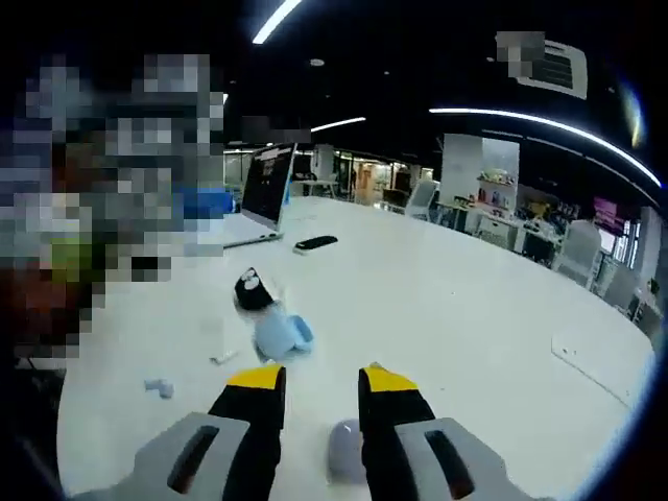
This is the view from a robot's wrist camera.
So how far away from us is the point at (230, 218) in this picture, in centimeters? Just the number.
70.1
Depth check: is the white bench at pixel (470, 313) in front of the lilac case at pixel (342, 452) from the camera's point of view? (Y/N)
N
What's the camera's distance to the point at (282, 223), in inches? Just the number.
28.2
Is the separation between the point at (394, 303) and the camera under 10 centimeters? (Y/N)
N
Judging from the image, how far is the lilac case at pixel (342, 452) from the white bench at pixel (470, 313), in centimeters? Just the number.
28.1
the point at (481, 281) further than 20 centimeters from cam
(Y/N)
Y
